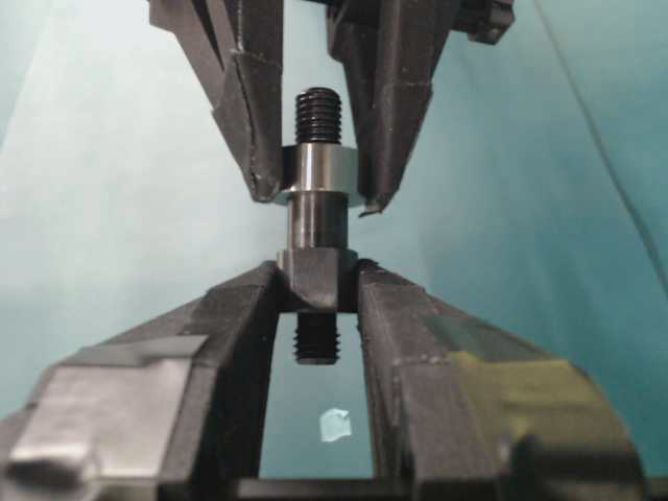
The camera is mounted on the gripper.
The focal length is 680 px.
> Tell me the distance between the washer located at (318, 172) and the point at (189, 217). Reply in plain English.
I'd say 5.8in.
> Now determine: the point at (189, 217) or the shaft located at (315, 223), which is farther from the camera? Reply in plain English.
The point at (189, 217), by depth.
> How far is the point at (77, 472) located from the shaft located at (315, 223)? Reply in plain English.
4.0in or so.
> I want to know how far the washer located at (318, 172) is from the camera. Reply in plain English.
Somewhere near 6.2in.
> Tell me how far into the scene the point at (600, 134) sits, measured from the camera. Reply in plain English.
It's about 12.1in away.
> In this picture, how far from the camera is the point at (174, 378)? Reply in plain English.
The point at (174, 378) sits about 2.9in away.
> Is the point at (491, 473) in excess of 3in from the lens? Reply YES or NO.
NO
> Can you tell how much farther the camera is from the point at (290, 429) than from the point at (77, 472)? Reply in plain English.
That's about 7.4in.
